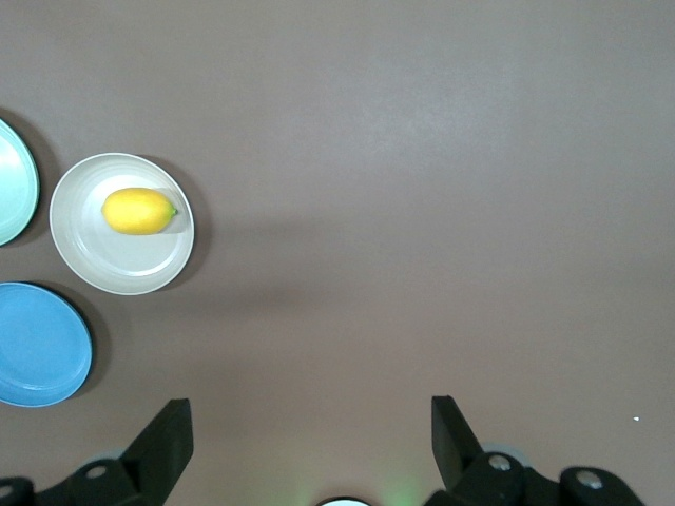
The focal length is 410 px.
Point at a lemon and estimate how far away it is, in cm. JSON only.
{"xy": [139, 211], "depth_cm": 51.3}
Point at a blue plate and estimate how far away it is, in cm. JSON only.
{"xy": [45, 342], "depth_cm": 61.8}
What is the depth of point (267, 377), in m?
0.64
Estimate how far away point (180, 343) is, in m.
0.63
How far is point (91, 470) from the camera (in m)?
0.10
